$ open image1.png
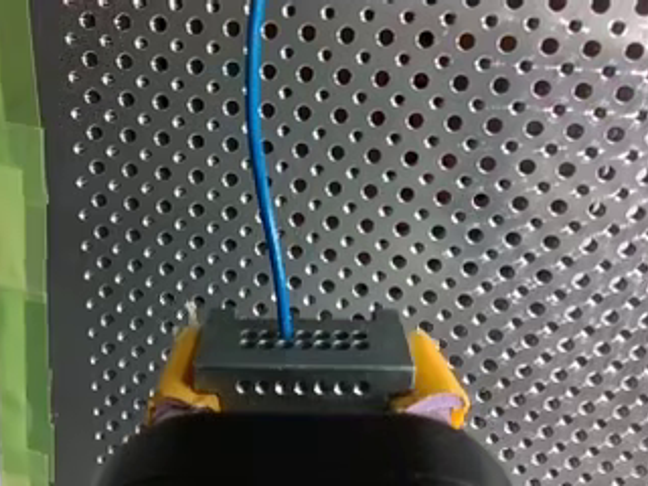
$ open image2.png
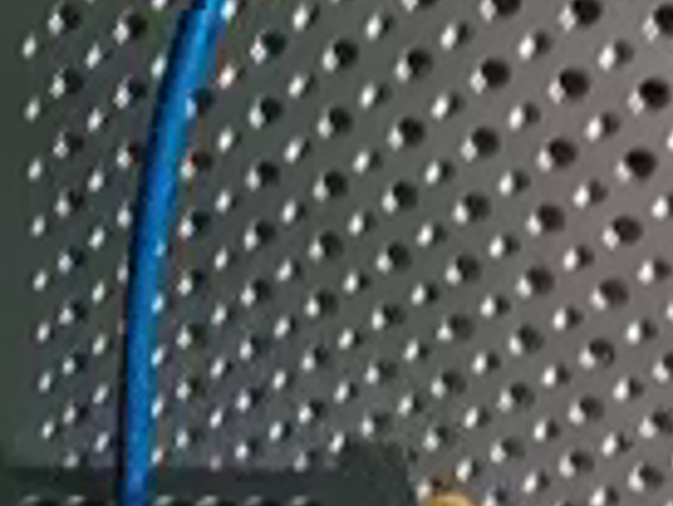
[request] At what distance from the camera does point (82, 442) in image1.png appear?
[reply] It's about 42.3 cm away.
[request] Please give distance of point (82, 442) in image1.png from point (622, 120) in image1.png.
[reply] Somewhere around 39.5 cm.
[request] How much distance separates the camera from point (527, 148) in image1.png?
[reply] Its depth is about 32.7 cm.
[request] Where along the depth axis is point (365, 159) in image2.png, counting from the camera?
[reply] Somewhere near 42.4 cm.
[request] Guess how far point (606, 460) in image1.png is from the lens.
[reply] That's 38.3 cm.
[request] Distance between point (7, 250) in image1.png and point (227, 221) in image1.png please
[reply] I'd say 14.7 cm.
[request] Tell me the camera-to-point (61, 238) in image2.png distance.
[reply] It's 45.6 cm away.
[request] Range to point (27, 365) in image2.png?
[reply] Maybe 48.4 cm.
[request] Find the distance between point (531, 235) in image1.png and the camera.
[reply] It's roughly 34.2 cm from the lens.
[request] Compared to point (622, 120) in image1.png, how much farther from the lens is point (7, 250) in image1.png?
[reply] Depth difference is 6.1 cm.
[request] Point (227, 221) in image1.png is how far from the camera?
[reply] I'd estimate 35.7 cm.
